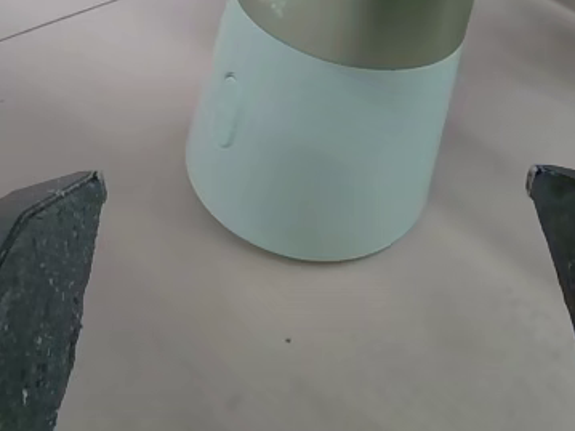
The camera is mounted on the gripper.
What's the depth of point <154, 159> in this frame?
A) 20cm
B) 12cm
A
Can you tell me whether point <205, 162> or point <399, 423> is closer to the camera?
A) point <399, 423>
B) point <205, 162>
A
Distance from point <375, 186> to point <399, 423>?
A) 6cm
B) 9cm
A
Is it the case that point <388, 13> is closer to the camera than point <546, 140>?
A) Yes
B) No
A
How far do you reckon point <426, 136> is from point <205, 162>?
A) 6cm
B) 4cm
A
In the actual world, point <546, 140> is how far from point <154, 159>?
A) 9cm
B) 15cm
B
Depth reading at point <375, 186>?
A) 9cm
B) 18cm
B
